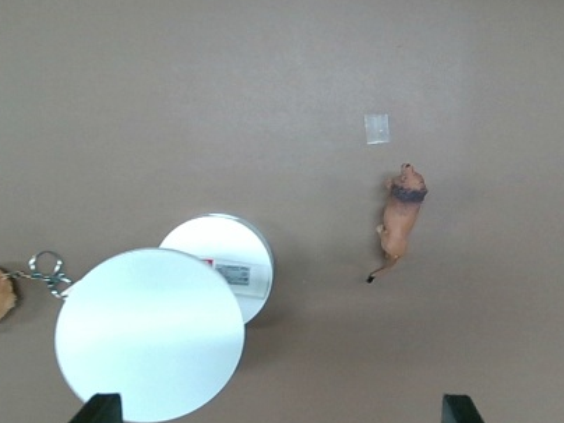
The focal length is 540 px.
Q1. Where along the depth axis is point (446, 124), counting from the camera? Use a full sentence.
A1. The depth of point (446, 124) is 554 mm.

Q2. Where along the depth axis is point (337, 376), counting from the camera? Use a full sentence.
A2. The depth of point (337, 376) is 582 mm.

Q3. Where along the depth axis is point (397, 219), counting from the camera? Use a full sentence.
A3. The depth of point (397, 219) is 517 mm.

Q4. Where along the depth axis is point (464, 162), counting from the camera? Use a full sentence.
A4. The depth of point (464, 162) is 558 mm.

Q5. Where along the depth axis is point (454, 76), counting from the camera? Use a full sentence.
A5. The depth of point (454, 76) is 549 mm.

